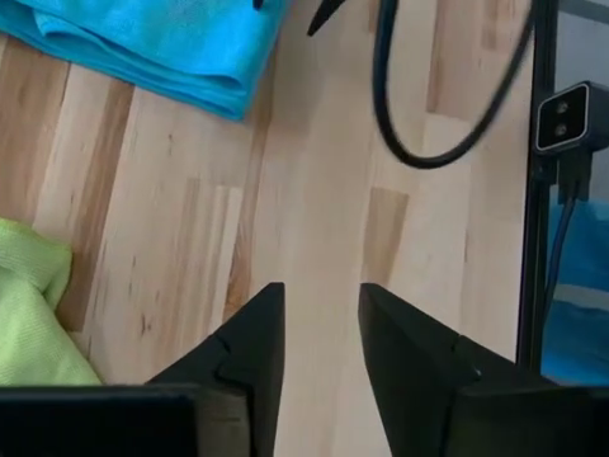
Q: What depth does the camera see pixel x=152, y=339 at?
A: 268 mm.
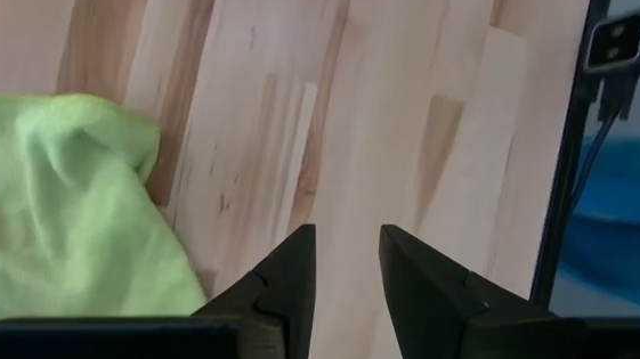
Q: What depth does the camera see pixel x=114, y=102 at?
A: 255 mm.
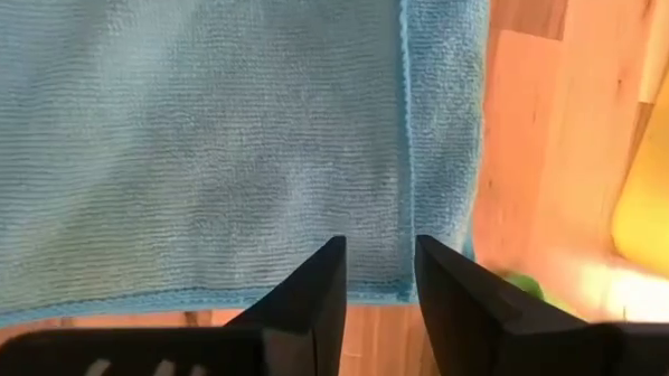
Q: What depth does the camera see pixel x=382, y=75 at?
A: 141 mm.
